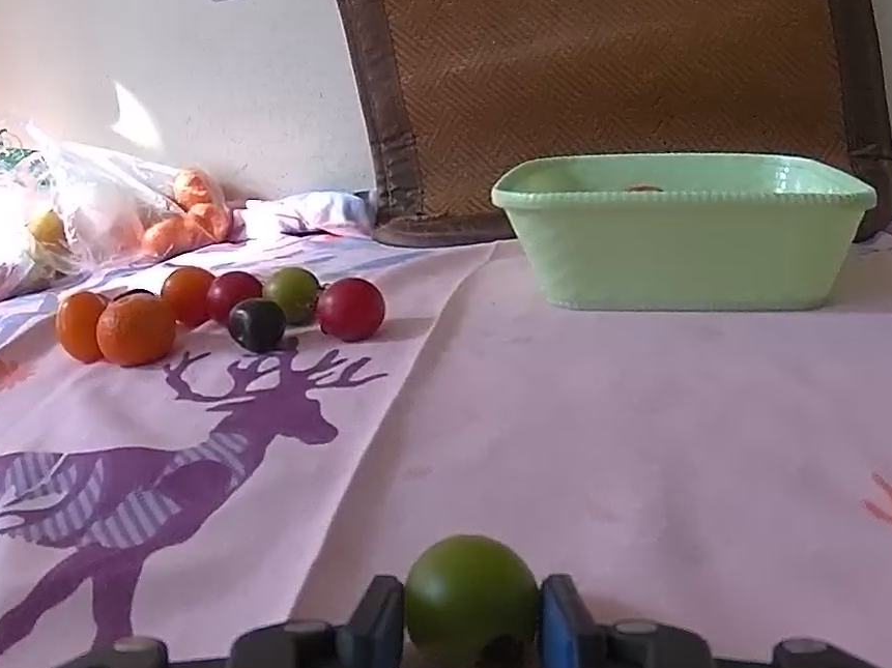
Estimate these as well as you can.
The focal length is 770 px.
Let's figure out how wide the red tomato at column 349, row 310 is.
2.9 centimetres
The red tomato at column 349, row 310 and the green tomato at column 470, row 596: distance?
20.6 centimetres
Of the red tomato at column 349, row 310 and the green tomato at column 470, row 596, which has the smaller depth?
the green tomato
